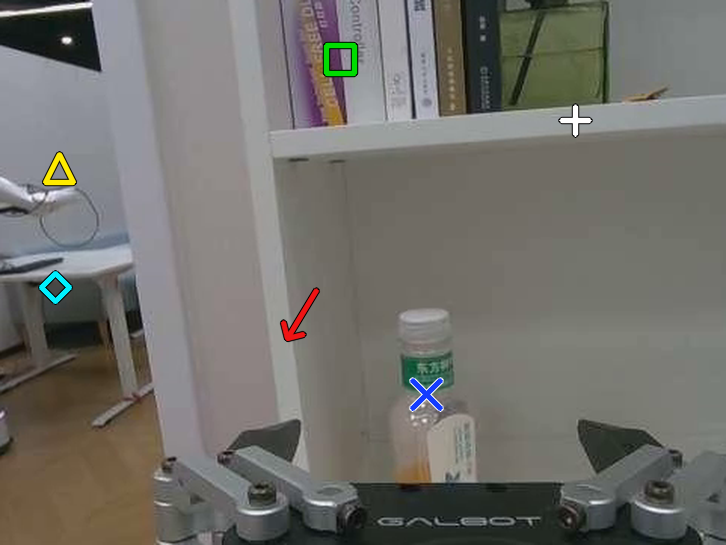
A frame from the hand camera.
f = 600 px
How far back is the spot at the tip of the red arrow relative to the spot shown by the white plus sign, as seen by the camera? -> about 2.3 inches
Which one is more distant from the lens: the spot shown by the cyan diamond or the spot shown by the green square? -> the spot shown by the cyan diamond
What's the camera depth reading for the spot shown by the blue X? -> about 17.7 inches
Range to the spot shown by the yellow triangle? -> about 182.4 inches
